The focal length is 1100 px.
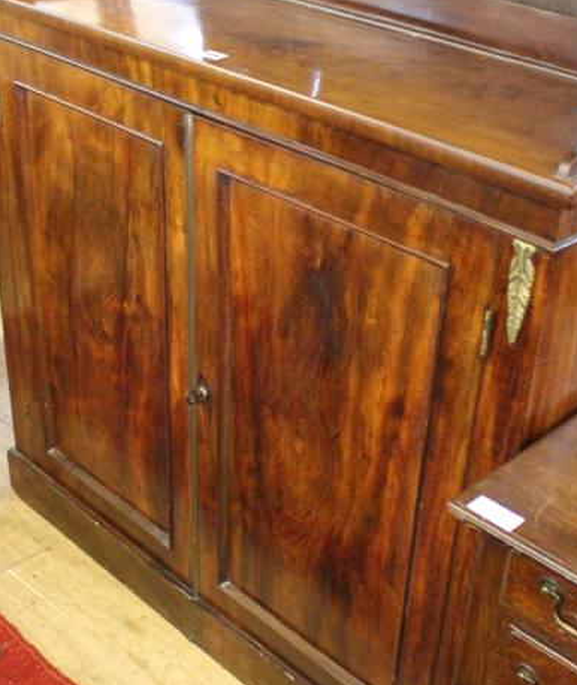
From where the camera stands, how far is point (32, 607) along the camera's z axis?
7.08 feet

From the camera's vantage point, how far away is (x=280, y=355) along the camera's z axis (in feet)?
5.32

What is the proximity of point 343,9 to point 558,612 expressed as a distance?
104 centimetres

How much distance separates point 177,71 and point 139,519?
2.94ft

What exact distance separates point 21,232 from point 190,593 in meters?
0.74

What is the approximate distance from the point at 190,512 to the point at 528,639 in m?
0.82

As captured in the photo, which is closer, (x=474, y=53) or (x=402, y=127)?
(x=402, y=127)

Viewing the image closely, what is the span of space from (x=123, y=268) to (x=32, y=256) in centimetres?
29

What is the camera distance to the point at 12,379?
7.50 ft

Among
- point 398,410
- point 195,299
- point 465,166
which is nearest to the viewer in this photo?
point 465,166

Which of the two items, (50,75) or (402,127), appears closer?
(402,127)

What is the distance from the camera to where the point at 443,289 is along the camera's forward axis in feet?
4.42

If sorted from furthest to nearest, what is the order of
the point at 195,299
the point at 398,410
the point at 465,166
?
the point at 195,299 > the point at 398,410 > the point at 465,166

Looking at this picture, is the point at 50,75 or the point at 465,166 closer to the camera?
the point at 465,166

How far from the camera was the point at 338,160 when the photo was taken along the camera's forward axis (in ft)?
4.59

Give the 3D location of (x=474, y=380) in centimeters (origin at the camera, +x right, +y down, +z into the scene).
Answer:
(23, 5, 135)

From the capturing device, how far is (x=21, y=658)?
2.03 metres

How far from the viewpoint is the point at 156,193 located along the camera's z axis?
1.73 m

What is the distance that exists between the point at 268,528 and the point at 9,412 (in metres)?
1.19

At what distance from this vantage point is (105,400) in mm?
2046

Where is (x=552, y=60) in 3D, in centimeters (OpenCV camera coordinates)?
(37, -40, 155)

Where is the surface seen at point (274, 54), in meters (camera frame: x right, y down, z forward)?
(-0.02, -0.40, 1.55)

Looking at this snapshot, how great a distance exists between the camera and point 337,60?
5.05ft
